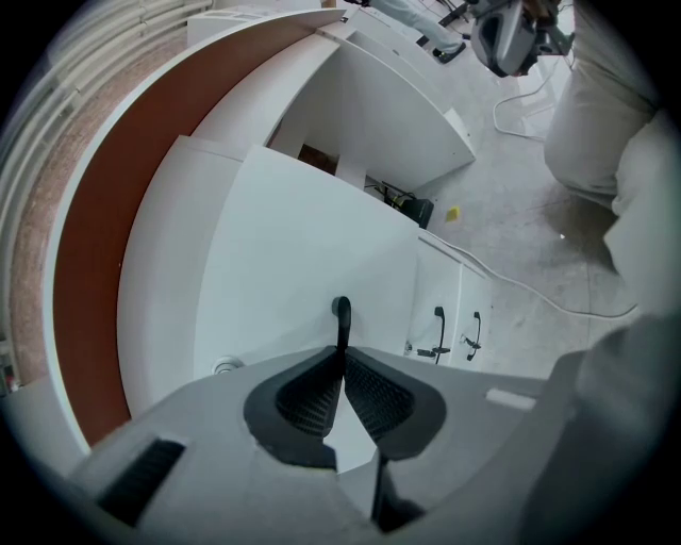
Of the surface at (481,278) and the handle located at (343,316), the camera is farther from the surface at (481,278).
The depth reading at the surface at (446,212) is 61 centimeters.
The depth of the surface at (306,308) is 12 centimeters.
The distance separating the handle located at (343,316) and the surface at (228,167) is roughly 15 centimeters.
